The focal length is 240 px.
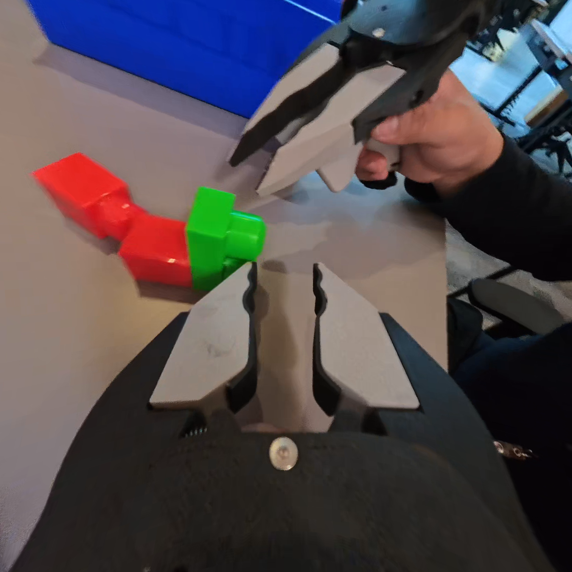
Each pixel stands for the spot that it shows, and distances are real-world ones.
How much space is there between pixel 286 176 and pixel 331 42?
0.10 meters

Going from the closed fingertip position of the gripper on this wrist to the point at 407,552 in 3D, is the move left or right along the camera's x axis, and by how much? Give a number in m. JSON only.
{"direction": "right", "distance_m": 0.020}

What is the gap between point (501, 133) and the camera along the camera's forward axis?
0.663 ft

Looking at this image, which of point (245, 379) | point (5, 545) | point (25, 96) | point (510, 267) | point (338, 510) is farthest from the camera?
point (510, 267)

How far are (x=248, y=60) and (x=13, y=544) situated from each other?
1.149 feet

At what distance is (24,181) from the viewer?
0.559ft

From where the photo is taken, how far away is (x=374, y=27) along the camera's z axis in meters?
0.14

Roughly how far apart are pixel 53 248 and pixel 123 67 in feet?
0.74

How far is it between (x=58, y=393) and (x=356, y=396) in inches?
5.95

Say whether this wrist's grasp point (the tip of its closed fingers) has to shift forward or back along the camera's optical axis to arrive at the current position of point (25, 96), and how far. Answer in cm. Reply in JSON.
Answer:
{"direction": "forward", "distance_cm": 5.1}

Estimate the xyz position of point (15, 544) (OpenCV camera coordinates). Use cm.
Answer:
(-11.2, 10.7, 9.9)

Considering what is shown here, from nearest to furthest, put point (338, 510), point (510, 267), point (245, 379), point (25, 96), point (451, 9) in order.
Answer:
1. point (338, 510)
2. point (245, 379)
3. point (451, 9)
4. point (25, 96)
5. point (510, 267)

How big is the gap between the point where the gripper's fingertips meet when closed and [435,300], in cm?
16.1

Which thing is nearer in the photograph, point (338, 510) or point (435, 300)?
point (338, 510)

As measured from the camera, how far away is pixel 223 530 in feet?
0.13

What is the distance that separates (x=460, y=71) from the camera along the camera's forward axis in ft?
11.37

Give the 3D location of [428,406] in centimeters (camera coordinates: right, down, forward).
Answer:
(3.7, 3.1, 6.2)

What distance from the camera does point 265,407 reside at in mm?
147

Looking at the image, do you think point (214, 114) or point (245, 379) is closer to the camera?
point (245, 379)

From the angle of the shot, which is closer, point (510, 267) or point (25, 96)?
point (25, 96)

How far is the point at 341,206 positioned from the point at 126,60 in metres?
0.26

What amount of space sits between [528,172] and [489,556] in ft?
0.98

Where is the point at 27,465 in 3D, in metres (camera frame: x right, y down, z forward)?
(-0.118, 0.082, 0.110)

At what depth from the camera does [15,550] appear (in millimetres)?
98

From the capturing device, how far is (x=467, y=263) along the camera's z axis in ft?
5.02

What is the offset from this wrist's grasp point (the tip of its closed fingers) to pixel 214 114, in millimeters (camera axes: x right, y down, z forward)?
(-78, -174, 111)

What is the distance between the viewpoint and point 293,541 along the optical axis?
39 millimetres
